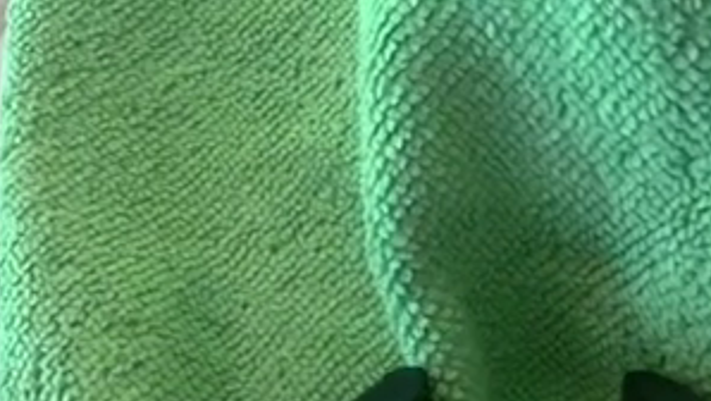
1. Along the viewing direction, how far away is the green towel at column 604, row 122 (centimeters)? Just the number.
10.8
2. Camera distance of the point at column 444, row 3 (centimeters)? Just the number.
11.2
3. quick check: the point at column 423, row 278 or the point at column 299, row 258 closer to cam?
point at column 423, row 278
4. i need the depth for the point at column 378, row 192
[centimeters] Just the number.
11.8
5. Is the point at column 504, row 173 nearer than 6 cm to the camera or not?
no
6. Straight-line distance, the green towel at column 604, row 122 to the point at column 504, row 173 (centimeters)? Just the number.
1.6
